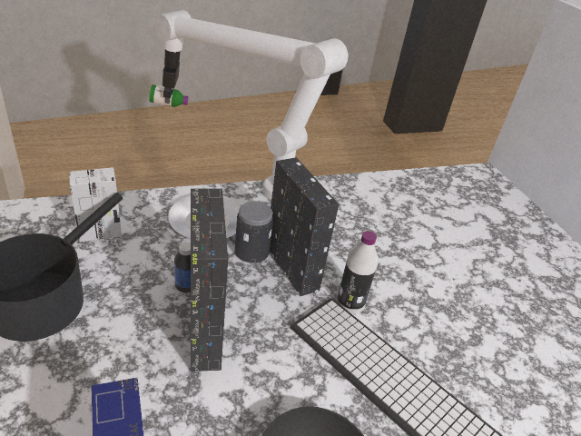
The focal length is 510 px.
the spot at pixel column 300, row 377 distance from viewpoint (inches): 40
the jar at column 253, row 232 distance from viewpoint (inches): 46
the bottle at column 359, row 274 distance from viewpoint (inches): 43
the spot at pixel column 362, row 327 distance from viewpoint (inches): 44
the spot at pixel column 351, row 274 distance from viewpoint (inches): 43
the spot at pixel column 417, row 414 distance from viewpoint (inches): 38
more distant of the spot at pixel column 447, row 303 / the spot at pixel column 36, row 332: spot at pixel column 447, row 303
